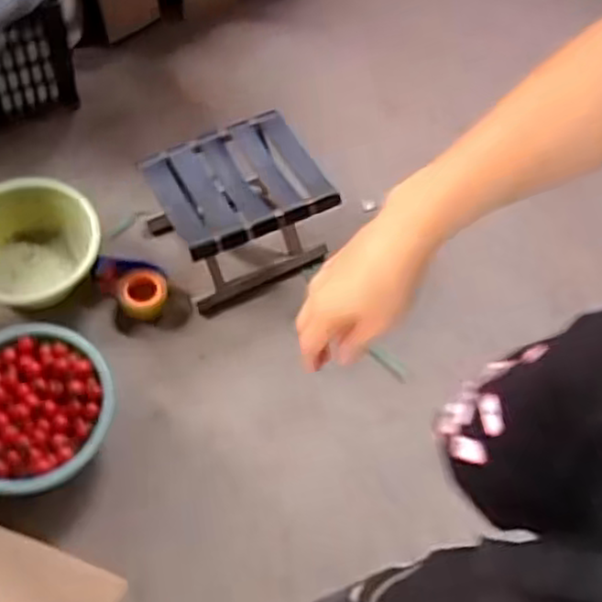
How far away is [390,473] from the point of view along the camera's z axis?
1.206 m

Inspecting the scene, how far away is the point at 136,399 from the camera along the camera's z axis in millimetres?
1255

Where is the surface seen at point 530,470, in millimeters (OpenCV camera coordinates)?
(204, 149, 692)

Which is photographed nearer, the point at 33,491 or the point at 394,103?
the point at 33,491

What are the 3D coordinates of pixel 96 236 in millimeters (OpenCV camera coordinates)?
(-389, -123, 1330)

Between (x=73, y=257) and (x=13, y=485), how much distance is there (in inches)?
18.97

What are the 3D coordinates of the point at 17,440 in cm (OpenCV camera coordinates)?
(-42.8, 20.7, 107.8)

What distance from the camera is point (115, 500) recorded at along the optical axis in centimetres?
113.3

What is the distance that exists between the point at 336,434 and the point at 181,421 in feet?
0.860

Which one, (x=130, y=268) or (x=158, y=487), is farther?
(x=130, y=268)

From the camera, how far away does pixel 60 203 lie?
1361mm

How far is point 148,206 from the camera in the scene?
56.12 inches

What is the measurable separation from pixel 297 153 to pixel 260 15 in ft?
1.993

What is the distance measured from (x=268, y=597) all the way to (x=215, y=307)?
490 mm

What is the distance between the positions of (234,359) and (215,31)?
859 mm

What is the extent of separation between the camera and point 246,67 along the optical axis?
1.745 m

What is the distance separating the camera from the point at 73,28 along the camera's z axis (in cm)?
165.5

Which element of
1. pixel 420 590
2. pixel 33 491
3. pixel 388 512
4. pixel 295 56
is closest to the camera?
pixel 420 590

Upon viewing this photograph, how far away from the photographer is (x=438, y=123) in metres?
1.980

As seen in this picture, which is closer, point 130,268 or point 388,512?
point 388,512

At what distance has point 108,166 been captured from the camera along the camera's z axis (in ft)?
5.331

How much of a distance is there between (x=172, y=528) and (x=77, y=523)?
5.63 inches

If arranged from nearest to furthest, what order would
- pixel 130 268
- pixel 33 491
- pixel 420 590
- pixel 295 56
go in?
pixel 420 590 < pixel 33 491 < pixel 130 268 < pixel 295 56
